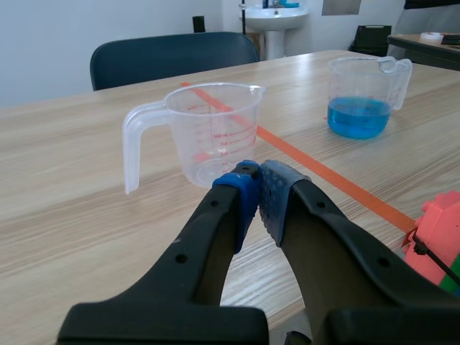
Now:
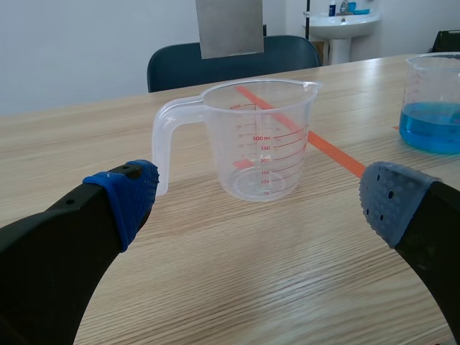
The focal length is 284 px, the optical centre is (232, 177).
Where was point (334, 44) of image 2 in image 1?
[269, 36]
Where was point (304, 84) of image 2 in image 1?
[250, 88]
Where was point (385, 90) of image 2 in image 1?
[315, 84]
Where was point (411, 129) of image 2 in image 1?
[336, 119]
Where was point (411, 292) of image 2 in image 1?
hidden
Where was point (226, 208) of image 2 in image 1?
[193, 196]
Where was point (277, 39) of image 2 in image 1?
[217, 35]
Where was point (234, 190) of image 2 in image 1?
[198, 181]
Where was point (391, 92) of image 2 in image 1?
[320, 86]
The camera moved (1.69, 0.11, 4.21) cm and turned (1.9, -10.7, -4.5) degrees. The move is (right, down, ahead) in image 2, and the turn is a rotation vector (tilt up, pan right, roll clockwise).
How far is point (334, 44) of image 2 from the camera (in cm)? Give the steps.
In image 1: (269, 36)
Lens distortion: small
Corrected for the turn = (269, 36) rotated by (-1.9, 10.7, 4.5) degrees = (335, 47)
Parallax in y = 47 - 44 = 3 px, too small to triangulate
Depth by eye ≈ 216.9 cm
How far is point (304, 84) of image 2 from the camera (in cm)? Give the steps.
In image 1: (250, 88)
Lens distortion: small
Corrected for the turn = (250, 88) rotated by (-1.9, 10.7, 4.5) degrees = (311, 99)
Parallax in y = 99 - 84 = 15 px
Pixels from centre = 99 - 177 = -78 px
Depth = (focal length * move down - pixels from centre * move ahead) / parallax = (284 * 0.11 - (-78) * 4.21) / 15 = (31.24 - (-328.38)) / 15 = 359.62 / 15 = 24.0 cm
